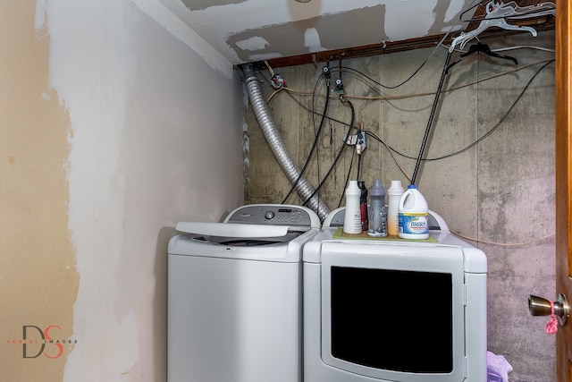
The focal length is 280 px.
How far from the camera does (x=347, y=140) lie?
198cm

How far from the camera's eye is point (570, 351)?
0.65 metres

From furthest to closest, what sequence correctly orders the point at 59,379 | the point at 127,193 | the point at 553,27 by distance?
1. the point at 553,27
2. the point at 127,193
3. the point at 59,379

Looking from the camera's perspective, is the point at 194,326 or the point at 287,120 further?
the point at 287,120

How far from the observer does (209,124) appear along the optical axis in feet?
5.76

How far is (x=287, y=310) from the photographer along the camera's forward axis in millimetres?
1147

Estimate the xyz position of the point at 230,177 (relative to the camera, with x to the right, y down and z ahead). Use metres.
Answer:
(-0.39, -0.09, 2.00)

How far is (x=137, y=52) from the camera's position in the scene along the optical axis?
1210mm

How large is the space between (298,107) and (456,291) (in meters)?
1.56

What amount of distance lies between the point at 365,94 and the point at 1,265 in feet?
6.53

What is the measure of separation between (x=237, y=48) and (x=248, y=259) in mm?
1379

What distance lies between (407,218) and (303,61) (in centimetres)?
137

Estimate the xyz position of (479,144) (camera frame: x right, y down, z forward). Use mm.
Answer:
(1203, -289, 1769)

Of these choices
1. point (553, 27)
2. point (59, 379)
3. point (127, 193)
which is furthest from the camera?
point (553, 27)

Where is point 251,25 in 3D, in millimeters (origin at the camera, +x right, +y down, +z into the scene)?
(-192, -921, 1585)

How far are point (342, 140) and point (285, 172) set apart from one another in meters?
0.46

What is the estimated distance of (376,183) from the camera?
4.90ft

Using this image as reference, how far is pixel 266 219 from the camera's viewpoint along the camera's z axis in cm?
173

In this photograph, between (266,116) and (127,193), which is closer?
(127,193)

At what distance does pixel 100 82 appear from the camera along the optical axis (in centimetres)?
105

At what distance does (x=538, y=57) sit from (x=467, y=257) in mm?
1514

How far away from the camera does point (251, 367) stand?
3.90 ft

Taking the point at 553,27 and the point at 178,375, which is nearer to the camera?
the point at 178,375
